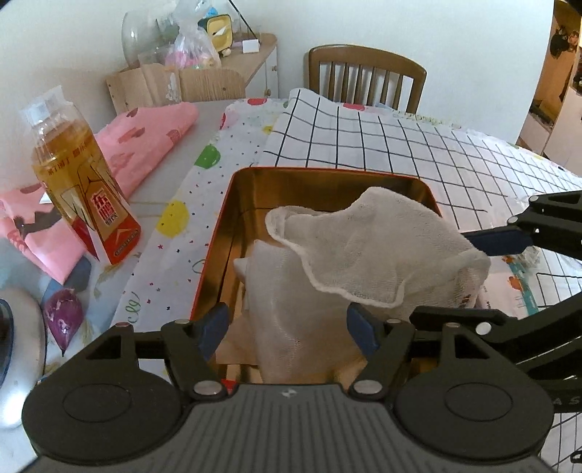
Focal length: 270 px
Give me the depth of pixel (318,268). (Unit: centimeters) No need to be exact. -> 16
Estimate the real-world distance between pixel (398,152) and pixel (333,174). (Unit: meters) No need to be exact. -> 0.19
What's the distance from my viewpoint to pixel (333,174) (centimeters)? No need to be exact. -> 24
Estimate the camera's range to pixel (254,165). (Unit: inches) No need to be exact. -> 14
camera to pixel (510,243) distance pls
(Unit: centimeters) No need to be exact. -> 13
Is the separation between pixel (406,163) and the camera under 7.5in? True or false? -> False.
